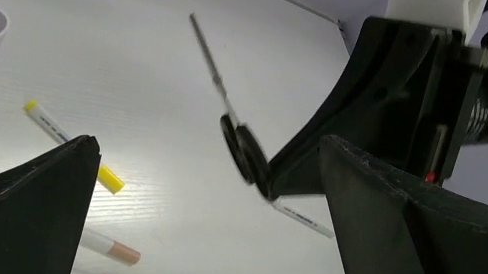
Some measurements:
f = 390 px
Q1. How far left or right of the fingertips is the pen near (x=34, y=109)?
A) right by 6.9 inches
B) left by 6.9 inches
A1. B)

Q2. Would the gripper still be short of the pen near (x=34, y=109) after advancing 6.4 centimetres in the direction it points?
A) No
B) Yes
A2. B)

